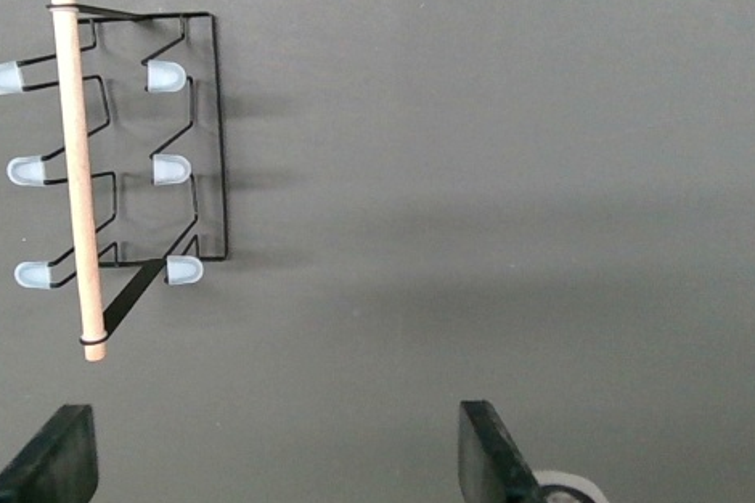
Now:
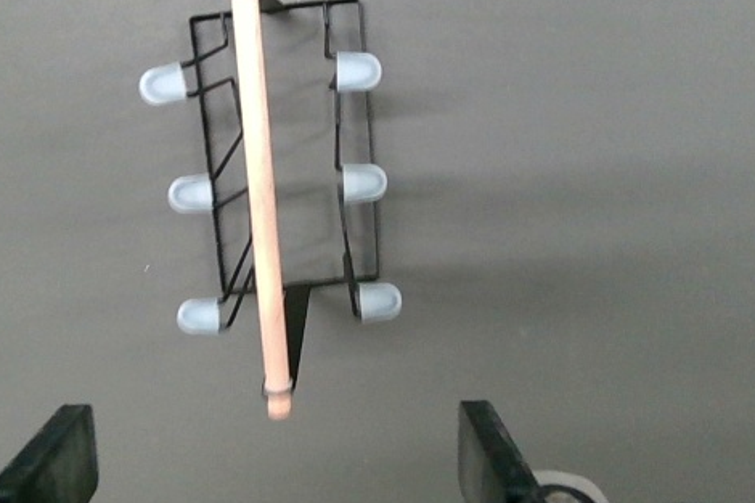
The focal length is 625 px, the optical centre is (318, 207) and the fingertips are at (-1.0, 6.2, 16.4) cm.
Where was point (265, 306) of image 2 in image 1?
[79, 267]
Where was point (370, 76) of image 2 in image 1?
[176, 82]
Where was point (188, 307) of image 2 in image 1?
[23, 267]
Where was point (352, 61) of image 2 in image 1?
[162, 69]
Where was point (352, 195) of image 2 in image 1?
[161, 180]
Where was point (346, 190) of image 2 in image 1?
[156, 175]
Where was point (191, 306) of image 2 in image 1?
[26, 266]
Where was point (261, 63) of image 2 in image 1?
[77, 66]
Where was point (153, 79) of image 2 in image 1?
out of view
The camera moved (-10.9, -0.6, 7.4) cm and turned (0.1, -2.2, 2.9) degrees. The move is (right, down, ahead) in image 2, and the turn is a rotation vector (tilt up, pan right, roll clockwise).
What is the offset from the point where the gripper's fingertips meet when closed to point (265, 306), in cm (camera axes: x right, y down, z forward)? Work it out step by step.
Same point in image 1: (79, 267)
Lens distortion: small
Without the rotation = (79, 267) rotated by (-0.1, 2.2, -2.9) degrees = (109, 279)
Parallax in x = 109 − 265 = -156 px
Pixels from centre = 109 − 318 = -209 px
Depth = (focal length × move right − pixels from centre × move ahead) ÷ parallax = (625 × (-10.9) − (-209) × 7.4) ÷ (-156) = (-6812.5 − (-1546.6)) ÷ (-156) = -5265.9 ÷ (-156) = 33.8 cm
Right of the camera = (x − centre x) × depth ÷ focal length = (265 − 318) × 33.8 ÷ 625 = -2.9 cm
Down from the camera = (y − centre y) × depth ÷ focal length = (306 − 207) × 33.8 ÷ 625 = 5.4 cm
From the fingertips = (right, down, depth) − fingertips = (-2.9, 5.4, 33.8) − (-1.0, 6.2, 16.4) = (-1.9, -0.8, 17.4) cm
Between the fingers? no
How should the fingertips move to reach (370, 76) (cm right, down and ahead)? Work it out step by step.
Same point in image 1: (176, 82)
Lens distortion: small
Without the rotation = (176, 82) rotated by (-0.1, 2.2, -2.9) degrees = (195, 91)
Parallax in x = 195 − 370 = -175 px
Pixels from centre = 195 − 318 = -123 px
Depth = (focal length × move right − pixels from centre × move ahead) ÷ parallax = (625 × (-10.9) − (-123) × 7.4) ÷ (-175) = (-6812.5 − (-910.2)) ÷ (-175) = -5902.3 ÷ (-175) = 33.7 cm
Right of the camera = (x − centre x) × depth ÷ focal length = (370 − 318) × 33.7 ÷ 625 = 2.8 cm
Down from the camera = (y − centre y) × depth ÷ focal length = (76 − 207) × 33.7 ÷ 625 = -7.1 cm
From the fingertips = (right, down, depth) − fingertips = (2.8, -7.1, 33.7) − (-1.0, 6.2, 16.4) = (3.8, -13.3, 17.3) cm
Between the fingers? no
